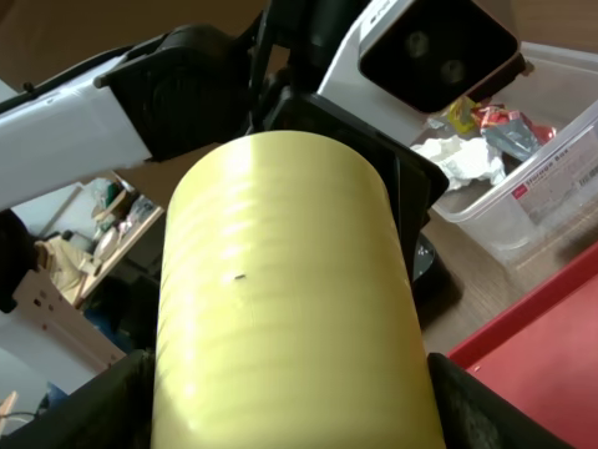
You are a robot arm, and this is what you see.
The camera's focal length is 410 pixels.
Q1. i need the depth for the surface at x=386, y=111
Give it in mm. Leave out the unit.
A1. 169

Q2. Camera distance of the surface at x=52, y=246 in mm? Leave out the unit.
A2. 2160

Q3. Of the surface at x=201, y=69 and the surface at x=328, y=248, which lies nearer to the camera?
A3. surface at x=328, y=248

Q4. In this picture, how far from the camera is the surface at x=137, y=288 in mm? Leave out the unit.
A4. 2304

Q5. Compute the depth of the surface at x=67, y=409 in camera coordinates. Give it in mm. Leave out the unit.
A5. 63

